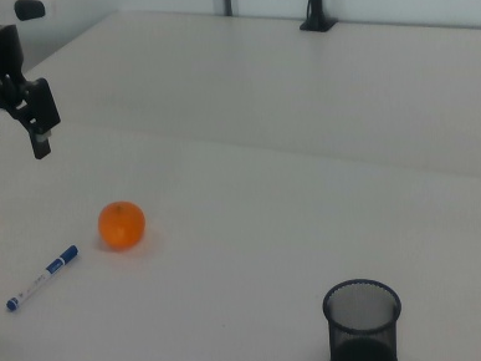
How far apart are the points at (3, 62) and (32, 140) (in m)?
0.102
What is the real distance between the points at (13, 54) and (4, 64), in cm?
1.6
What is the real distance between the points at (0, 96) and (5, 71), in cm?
3.5
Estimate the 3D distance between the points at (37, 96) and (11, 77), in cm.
3.8
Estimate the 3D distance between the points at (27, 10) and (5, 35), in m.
0.040
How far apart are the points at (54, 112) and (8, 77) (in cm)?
6.5
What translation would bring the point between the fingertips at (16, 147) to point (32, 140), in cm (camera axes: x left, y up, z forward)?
-3.1, 0.7, -4.6
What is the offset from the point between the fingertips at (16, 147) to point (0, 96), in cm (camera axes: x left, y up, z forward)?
0.0, 5.6, -7.2
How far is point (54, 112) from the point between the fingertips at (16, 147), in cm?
9.5
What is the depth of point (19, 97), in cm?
89.5
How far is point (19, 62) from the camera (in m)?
0.873
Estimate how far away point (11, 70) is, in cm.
86.4
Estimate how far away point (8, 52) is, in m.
0.854
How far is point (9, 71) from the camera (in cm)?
86.2
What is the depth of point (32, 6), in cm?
82.8
